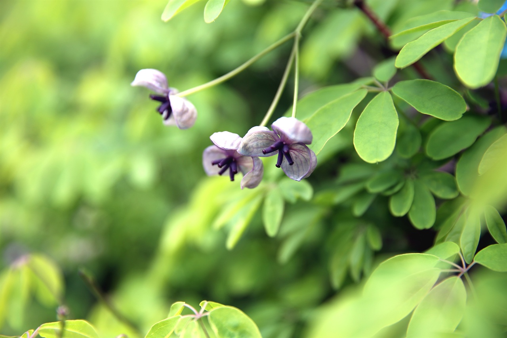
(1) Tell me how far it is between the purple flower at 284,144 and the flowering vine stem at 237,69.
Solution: 4.9cm
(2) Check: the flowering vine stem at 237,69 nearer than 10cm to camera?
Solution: no
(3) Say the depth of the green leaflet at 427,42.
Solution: 18.1cm
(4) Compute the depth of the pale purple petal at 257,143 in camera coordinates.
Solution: 18.2cm
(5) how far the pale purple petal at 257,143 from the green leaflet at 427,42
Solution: 7.0cm
